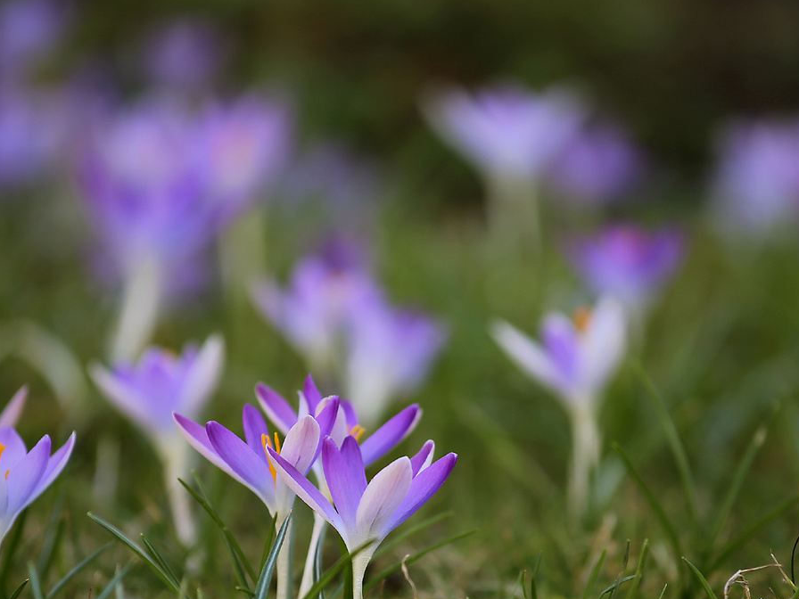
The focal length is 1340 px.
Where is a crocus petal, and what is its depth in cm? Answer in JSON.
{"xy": [343, 474], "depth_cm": 46.5}
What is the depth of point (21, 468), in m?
0.482
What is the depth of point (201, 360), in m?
0.581
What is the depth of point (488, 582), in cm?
62.0
